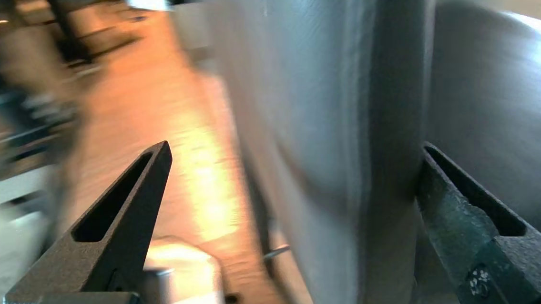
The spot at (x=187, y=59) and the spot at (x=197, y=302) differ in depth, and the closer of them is the spot at (x=197, y=302).
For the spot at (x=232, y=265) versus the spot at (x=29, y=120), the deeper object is the spot at (x=232, y=265).
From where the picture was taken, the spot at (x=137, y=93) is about 6 ft away.
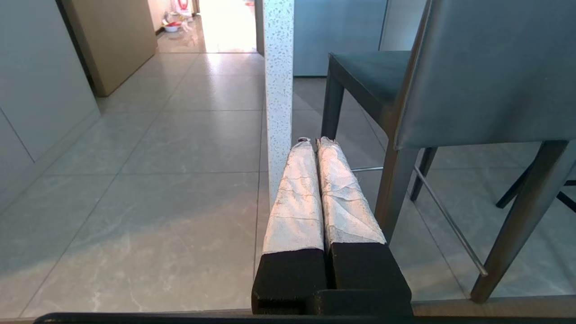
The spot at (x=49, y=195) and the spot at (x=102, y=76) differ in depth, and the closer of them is the spot at (x=49, y=195).
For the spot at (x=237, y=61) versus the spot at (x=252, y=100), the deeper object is the spot at (x=237, y=61).
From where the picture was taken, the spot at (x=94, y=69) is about 6 ft away.
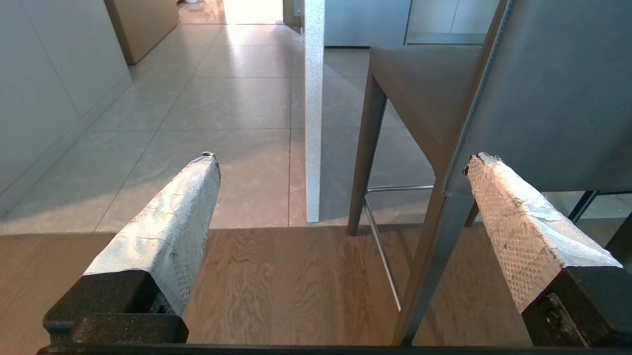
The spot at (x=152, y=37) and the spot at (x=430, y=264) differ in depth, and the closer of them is the spot at (x=430, y=264).
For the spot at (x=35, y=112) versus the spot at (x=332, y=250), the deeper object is the spot at (x=35, y=112).
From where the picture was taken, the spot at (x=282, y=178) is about 4 ft away.
